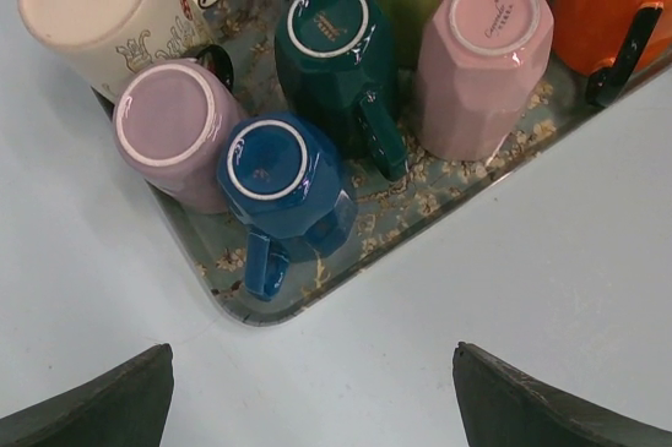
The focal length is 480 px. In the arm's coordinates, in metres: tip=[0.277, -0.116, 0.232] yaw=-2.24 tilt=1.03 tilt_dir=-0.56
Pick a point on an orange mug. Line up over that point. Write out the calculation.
Orange mug: at (606, 41)
Spot straight below the gripper: (370, 358)
Offset right in the picture ≈ 0.167 m
Offset up in the picture ≈ 0.207 m
Picture right, in the arm's axes = (cos(yaw), sin(yaw)) = (cos(-2.24), sin(-2.24)) = (-0.620, -0.784)
Picture up, in the arm's axes = (-sin(yaw), cos(yaw)) = (0.784, -0.620)
Move = offset right × picture right + offset up × picture up = 0.167 × (-0.620, -0.784) + 0.207 × (0.784, -0.620) = (0.059, -0.259) m
New position = tip + move = (0.277, -0.116) + (0.059, -0.259) = (0.336, -0.375) m
Distance to move = √(0.059² + (-0.259)²) = 0.266 m
Lined up before moving (within 0.02 m)? 0.266 ≥ 0.02, so no
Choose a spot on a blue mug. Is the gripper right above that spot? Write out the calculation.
Blue mug: at (285, 183)
Spot straight below the gripper: (370, 358)
Offset right in the picture ≈ -0.036 m
Offset up in the picture ≈ 0.097 m
Picture right, in the arm's axes = (cos(yaw), sin(yaw)) = (cos(-2.24), sin(-2.24)) = (-0.620, -0.784)
Picture up, in the arm's axes = (-sin(yaw), cos(yaw)) = (0.784, -0.620)
Move = offset right × picture right + offset up × picture up = -0.036 × (-0.620, -0.784) + 0.097 × (0.784, -0.620) = (0.098, -0.032) m
New position = tip + move = (0.277, -0.116) + (0.098, -0.032) = (0.375, -0.148) m
Distance to move = √(0.098² + (-0.032)²) = 0.103 m
Lined up (within 0.02 m)? 0.103 ≥ 0.02, so no
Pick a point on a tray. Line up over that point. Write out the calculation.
Tray: at (400, 210)
Spot straight below the gripper: (370, 358)
Offset right in the picture ≈ 0.026 m
Offset up in the picture ≈ 0.112 m
Picture right, in the arm's axes = (cos(yaw), sin(yaw)) = (cos(-2.24), sin(-2.24)) = (-0.620, -0.784)
Picture up, in the arm's axes = (-sin(yaw), cos(yaw)) = (0.784, -0.620)
Move = offset right × picture right + offset up × picture up = 0.026 × (-0.620, -0.784) + 0.112 × (0.784, -0.620) = (0.072, -0.090) m
New position = tip + move = (0.277, -0.116) + (0.072, -0.090) = (0.349, -0.206) m
Distance to move = √(0.072² + (-0.090)²) = 0.115 m
Lined up before moving (within 0.02 m)? 0.115 ≥ 0.02, so no
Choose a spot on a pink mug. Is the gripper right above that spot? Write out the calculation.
Pink mug: at (487, 47)
Spot straight below the gripper: (370, 358)
Offset right in the picture ≈ 0.077 m
Offset up in the picture ≈ 0.165 m
Picture right, in the arm's axes = (cos(yaw), sin(yaw)) = (cos(-2.24), sin(-2.24)) = (-0.620, -0.784)
Picture up, in the arm's axes = (-sin(yaw), cos(yaw)) = (0.784, -0.620)
Move = offset right × picture right + offset up × picture up = 0.077 × (-0.620, -0.784) + 0.165 × (0.784, -0.620) = (0.082, -0.163) m
New position = tip + move = (0.277, -0.116) + (0.082, -0.163) = (0.359, -0.279) m
Distance to move = √(0.082² + (-0.163)²) = 0.182 m
Lined up (within 0.02 m)? 0.182 ≥ 0.02, so no
